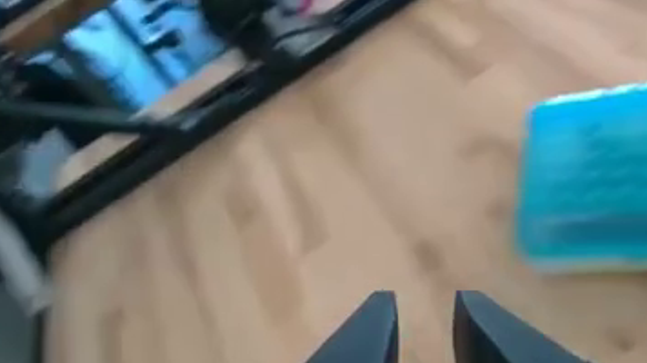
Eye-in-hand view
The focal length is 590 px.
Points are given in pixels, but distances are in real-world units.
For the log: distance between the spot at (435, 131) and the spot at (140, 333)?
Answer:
13.4 inches
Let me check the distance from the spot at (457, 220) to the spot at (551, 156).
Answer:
4.2 inches
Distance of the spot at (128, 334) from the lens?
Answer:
22.9 inches
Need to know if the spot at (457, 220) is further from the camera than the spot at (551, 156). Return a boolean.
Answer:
True
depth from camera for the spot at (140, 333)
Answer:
22.6 inches
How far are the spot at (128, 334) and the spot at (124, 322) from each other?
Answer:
0.8 inches
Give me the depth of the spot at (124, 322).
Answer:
23.5 inches
